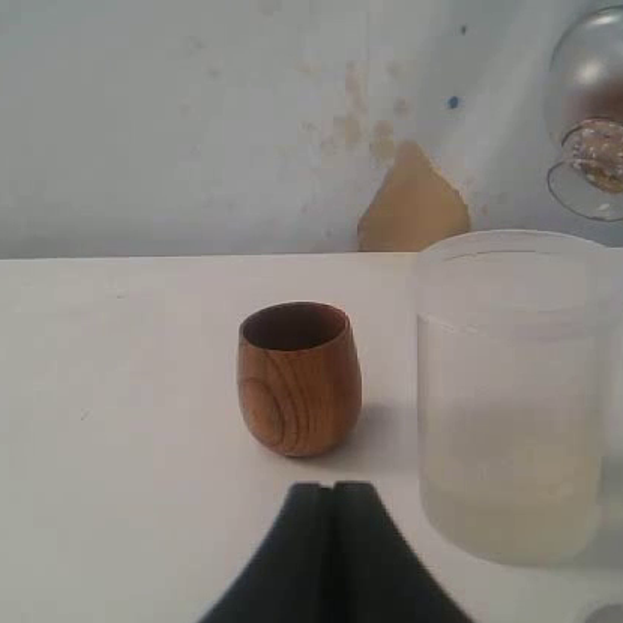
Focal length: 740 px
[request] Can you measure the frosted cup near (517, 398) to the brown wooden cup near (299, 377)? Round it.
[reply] 13 cm
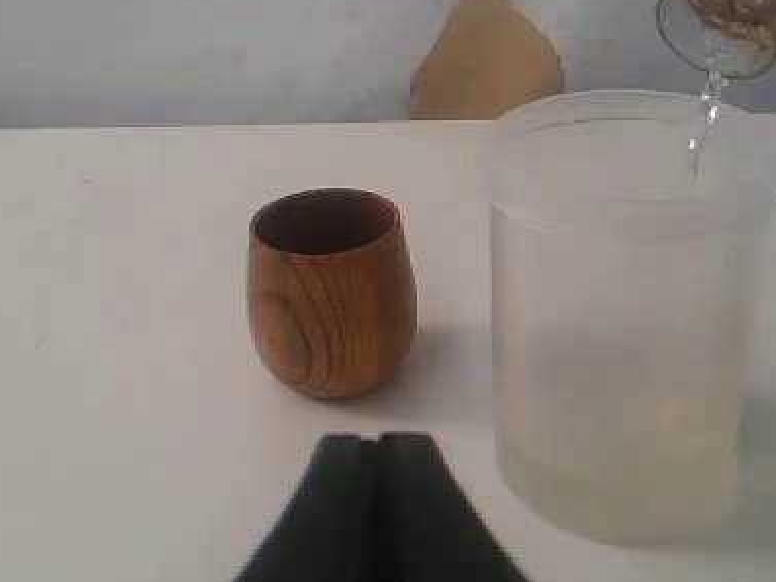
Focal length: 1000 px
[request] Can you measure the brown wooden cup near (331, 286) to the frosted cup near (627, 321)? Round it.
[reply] 13 cm
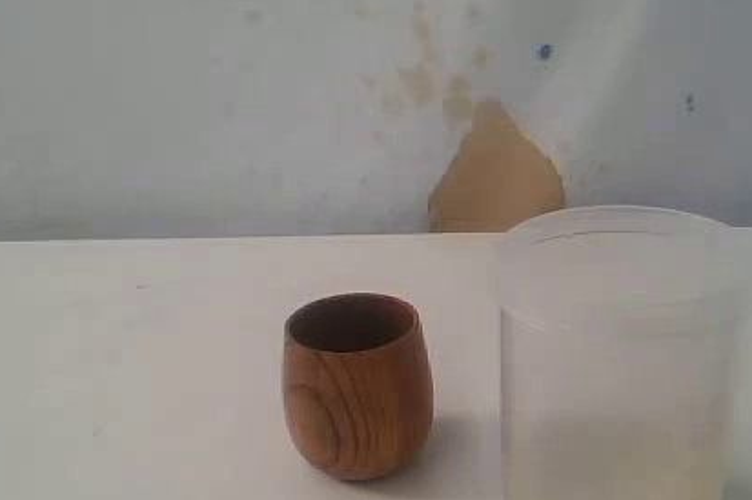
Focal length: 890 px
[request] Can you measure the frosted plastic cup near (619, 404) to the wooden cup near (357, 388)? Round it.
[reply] 13 cm
